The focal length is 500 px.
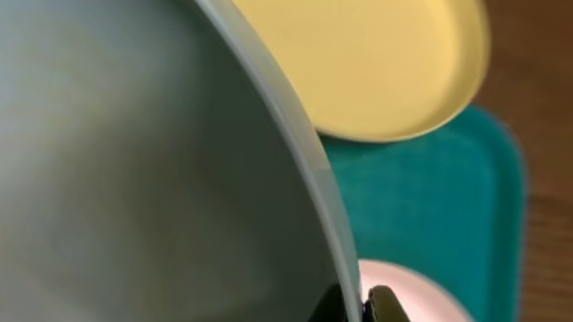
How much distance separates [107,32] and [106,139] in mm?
25

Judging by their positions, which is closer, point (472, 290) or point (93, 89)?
point (93, 89)

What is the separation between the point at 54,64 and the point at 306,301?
0.257 feet

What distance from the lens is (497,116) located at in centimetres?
33.5

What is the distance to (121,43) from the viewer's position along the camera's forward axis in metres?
0.11

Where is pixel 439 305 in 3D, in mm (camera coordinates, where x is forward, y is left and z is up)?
(286, -90, -85)

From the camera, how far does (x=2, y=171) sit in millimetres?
136

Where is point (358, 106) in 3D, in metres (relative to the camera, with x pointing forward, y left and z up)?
(0.307, -0.046, 0.035)

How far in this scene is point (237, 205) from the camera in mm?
111

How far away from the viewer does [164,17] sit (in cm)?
10.4

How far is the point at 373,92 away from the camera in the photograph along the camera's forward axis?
31.1 cm

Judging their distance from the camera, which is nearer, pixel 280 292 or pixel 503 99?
pixel 280 292

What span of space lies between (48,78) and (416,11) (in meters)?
0.27

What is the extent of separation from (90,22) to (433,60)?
25.9 centimetres

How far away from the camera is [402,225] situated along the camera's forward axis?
0.30 meters

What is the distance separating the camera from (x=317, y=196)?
98mm

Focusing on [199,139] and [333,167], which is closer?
[199,139]
